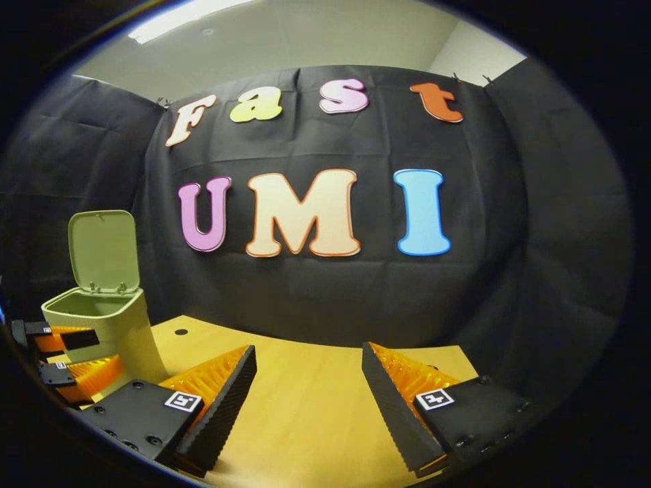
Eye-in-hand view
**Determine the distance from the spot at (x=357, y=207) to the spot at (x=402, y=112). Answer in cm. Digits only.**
46.1

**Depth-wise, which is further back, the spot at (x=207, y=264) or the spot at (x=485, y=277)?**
spot at (x=207, y=264)

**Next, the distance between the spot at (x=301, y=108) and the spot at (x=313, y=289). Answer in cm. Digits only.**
75.5

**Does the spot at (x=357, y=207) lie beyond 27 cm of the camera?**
Yes

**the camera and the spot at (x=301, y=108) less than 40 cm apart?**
No

